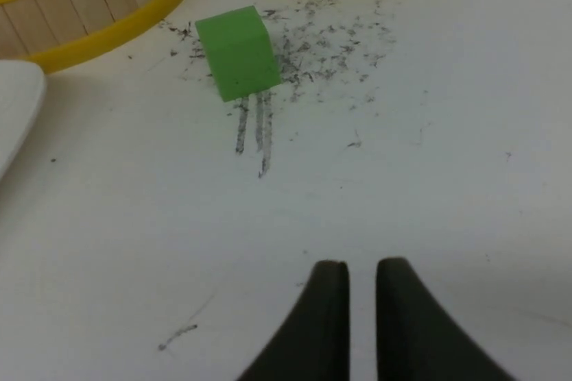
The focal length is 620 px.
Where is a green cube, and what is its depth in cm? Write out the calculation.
Pixel: (234, 35)
Edges: (226, 12), (252, 93)
Size in the image = sqrt((252 - 226)^2 + (93 - 12)^2) = 85 px
True size ≈ 4.7 cm
Depth = focal length * true size / size in the image = 620 * 4.7 / 85 = 34.3 cm
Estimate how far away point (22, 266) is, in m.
0.285
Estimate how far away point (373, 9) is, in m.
0.402
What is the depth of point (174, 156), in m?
0.325
